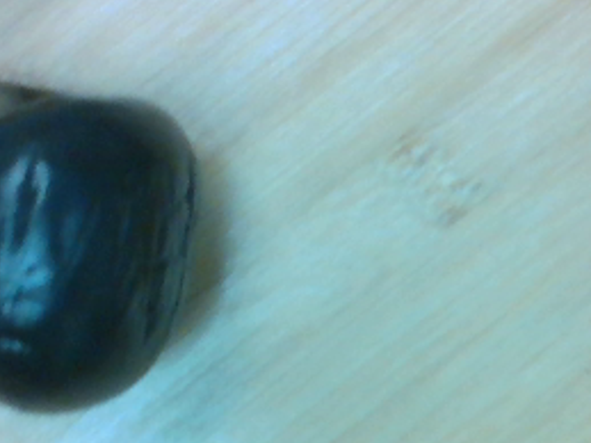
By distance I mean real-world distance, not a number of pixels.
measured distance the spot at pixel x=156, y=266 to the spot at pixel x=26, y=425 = 57 millimetres.
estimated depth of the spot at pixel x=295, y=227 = 271 millimetres.
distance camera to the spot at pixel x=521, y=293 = 267 millimetres.
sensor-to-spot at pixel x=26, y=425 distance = 273 millimetres.
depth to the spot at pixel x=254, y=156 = 273 millimetres.
